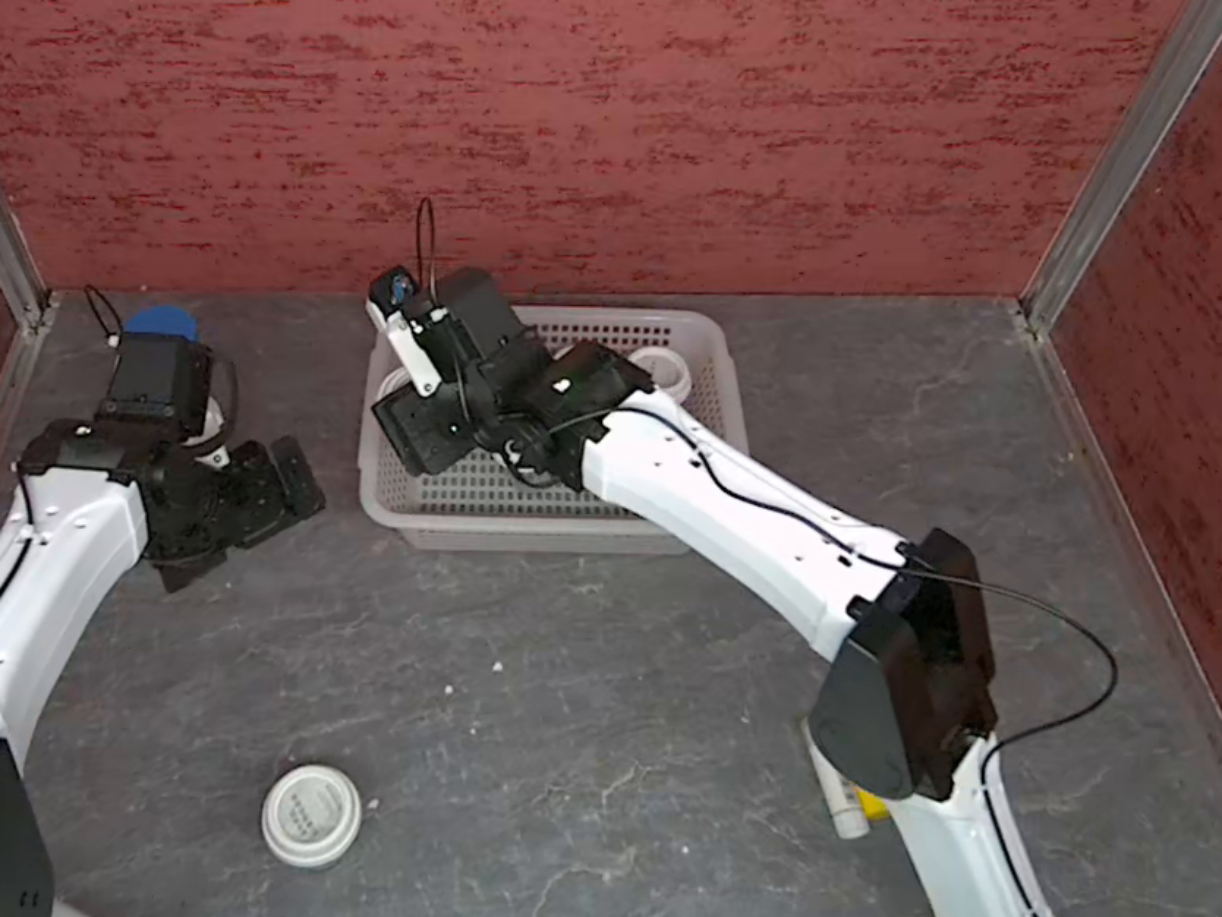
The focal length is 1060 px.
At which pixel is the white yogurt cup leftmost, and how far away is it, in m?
(311, 813), 0.802 m
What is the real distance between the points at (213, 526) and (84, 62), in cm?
54.8
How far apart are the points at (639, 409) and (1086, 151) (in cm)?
77.5
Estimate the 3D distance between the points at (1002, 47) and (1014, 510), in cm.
45.3
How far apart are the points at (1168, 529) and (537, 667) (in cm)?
65.2
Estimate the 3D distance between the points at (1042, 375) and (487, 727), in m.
0.77
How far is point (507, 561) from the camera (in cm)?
100.9
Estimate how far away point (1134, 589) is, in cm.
102.7
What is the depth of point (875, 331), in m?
1.22
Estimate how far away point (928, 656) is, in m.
0.58
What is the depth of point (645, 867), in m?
0.84
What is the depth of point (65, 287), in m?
1.26
